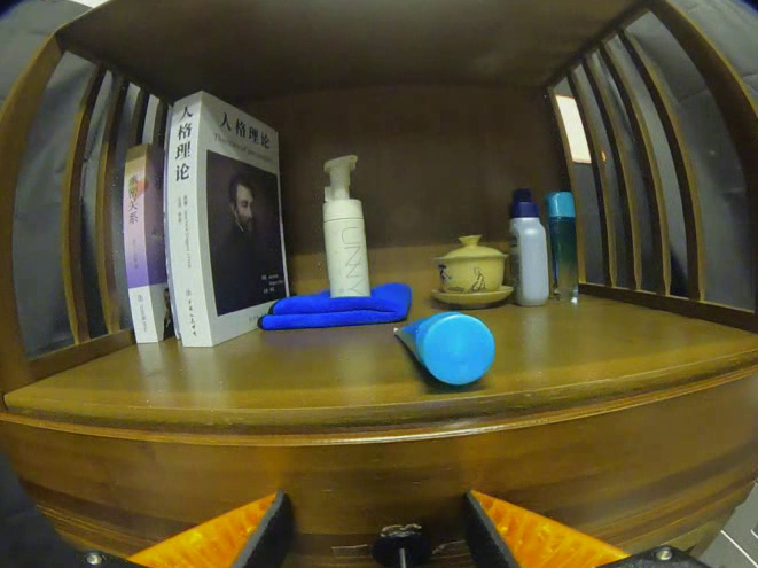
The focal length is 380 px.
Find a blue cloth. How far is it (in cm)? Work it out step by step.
Position in the image: (303, 311)
Endpoints: (266, 314), (409, 300)
Apparent span = sqrt((409 - 266)**2 + (314 - 300)**2) = 144 px
Actual span ~ 13.5 cm
Depth = focal length * actual span / apparent span = 380 * 13.5 / 144 = 35.6 cm
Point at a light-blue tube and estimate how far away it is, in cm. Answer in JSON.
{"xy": [451, 340], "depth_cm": 15.7}
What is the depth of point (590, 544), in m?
0.086
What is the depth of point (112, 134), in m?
0.251
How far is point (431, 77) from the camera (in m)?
0.394
